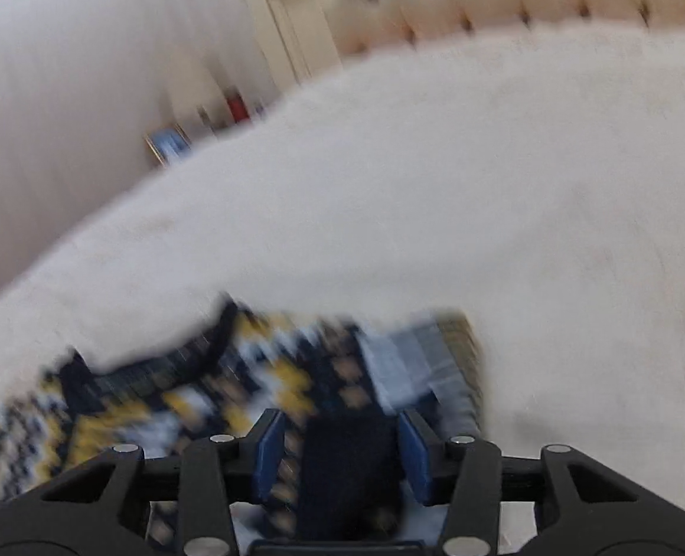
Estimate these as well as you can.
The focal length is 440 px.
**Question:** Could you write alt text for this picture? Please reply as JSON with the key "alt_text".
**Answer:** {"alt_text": "Blurry wrist-camera view of a black and blue gripper over a patterned garment in navy, yellow and grey, lying on a white bed."}

**Question:** How much farther from the camera is pixel x=44, y=190 than the sweater at x=239, y=392? Roughly is fine.
**Answer:** ~37 inches

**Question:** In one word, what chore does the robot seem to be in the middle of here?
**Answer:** Folding

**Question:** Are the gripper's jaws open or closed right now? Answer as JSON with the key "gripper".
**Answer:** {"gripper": "open"}

**Question:** What's the depth of the pale wall at x=9, y=108 in this frame? Roughly is fine.
**Answer:** ~41 inches

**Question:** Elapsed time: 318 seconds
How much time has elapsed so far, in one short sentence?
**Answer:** The elapsed time is 318 seconds.

